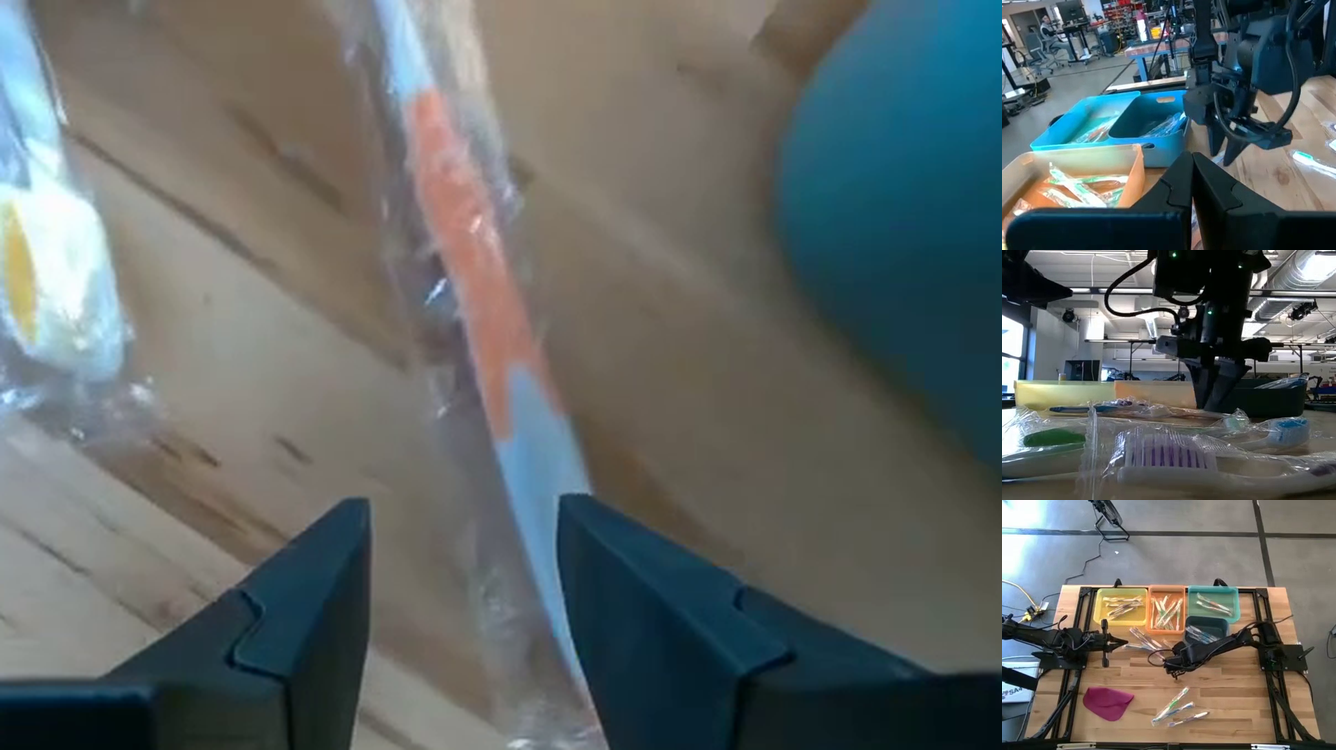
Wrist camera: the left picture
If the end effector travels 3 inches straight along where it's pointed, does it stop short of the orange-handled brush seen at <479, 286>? No
